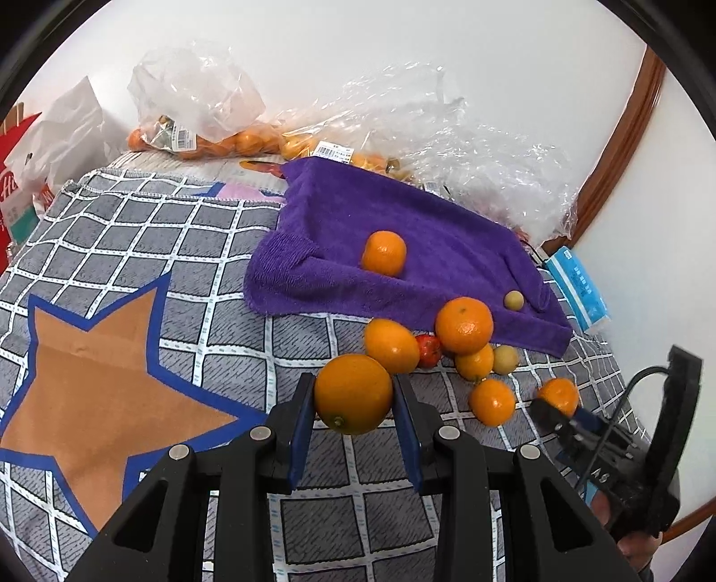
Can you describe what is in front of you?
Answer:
I see a grey cloth with a pale grid pattern and a large star on it, with a towel and several round fruits lying on top. Clear plastic bags with more fruit sit along the back by a white wall. My gripper's jaws are in the foreground, and someone's hand is by a second black gripper on the right.
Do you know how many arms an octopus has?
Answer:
An octopus has eight arms.
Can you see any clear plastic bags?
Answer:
Yes, there are some.
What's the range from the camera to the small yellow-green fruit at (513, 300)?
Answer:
27.1 centimetres
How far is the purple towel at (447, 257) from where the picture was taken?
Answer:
30.0 centimetres
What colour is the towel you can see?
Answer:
The towel is purple.
